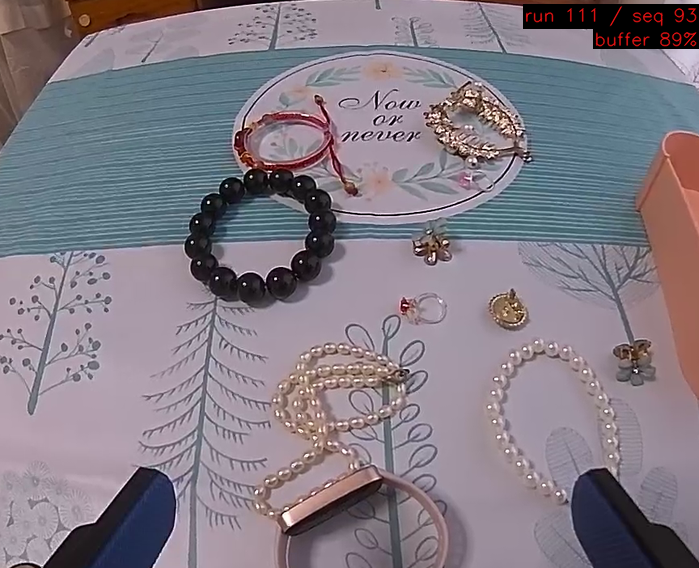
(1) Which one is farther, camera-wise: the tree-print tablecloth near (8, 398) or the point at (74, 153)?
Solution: point at (74, 153)
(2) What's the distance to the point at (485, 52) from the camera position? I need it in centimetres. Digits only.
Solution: 40.1
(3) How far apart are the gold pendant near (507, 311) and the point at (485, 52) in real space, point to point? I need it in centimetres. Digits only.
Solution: 28.1
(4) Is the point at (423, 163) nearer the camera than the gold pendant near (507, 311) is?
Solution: No
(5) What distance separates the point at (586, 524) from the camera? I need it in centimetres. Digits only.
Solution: 9.5
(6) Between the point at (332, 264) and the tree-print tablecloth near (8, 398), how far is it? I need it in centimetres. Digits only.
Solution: 19.5
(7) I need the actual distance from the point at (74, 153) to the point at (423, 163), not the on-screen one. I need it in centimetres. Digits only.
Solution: 26.5
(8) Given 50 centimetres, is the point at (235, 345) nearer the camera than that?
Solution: Yes
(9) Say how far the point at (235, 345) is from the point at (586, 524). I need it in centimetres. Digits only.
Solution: 18.0
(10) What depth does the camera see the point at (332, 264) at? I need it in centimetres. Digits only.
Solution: 26.1
